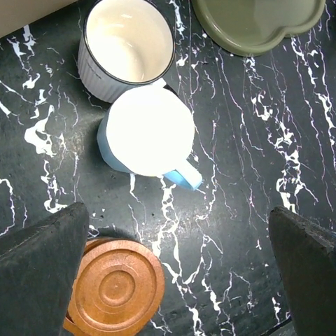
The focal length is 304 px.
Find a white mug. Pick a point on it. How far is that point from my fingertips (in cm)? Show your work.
Where the fingertips would meet: at (177, 207), depth ≈ 14.9 cm
White mug: at (129, 42), depth ≈ 29.7 cm
Ahead = object depth - fingertip depth = 29.7 - 14.9 = 14.8 cm
Right of the fingertips ≈ -5.0 cm
Down from the fingertips ≈ -14.4 cm
Distance = sqrt(ahead^2 + right^2 + down^2) = sqrt(14.8^2 + (-5.0)^2 + (-14.4)^2) = 21.2 cm
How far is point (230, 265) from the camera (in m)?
0.433
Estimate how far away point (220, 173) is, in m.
0.429
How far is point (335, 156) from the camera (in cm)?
51.9
